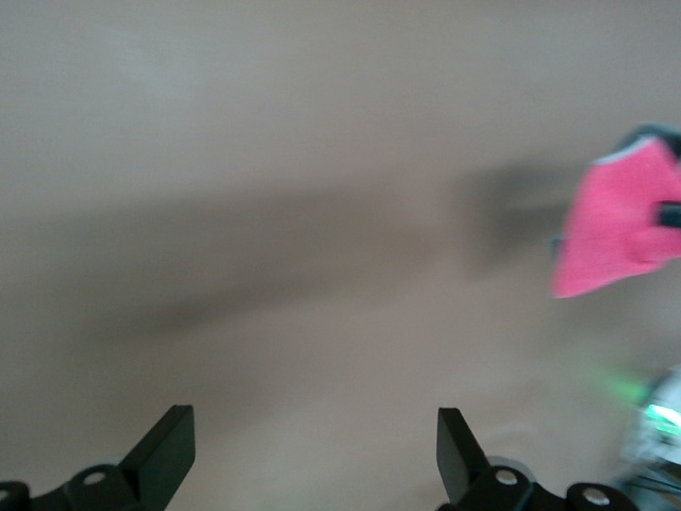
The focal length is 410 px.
Operator: Which is the more faraway one, the surface at (201, 353) or the surface at (133, 152)?
Robot: surface at (201, 353)
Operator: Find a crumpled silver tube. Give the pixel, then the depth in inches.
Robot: Not in view.
Operator: Point to the towel.
Robot: (624, 228)
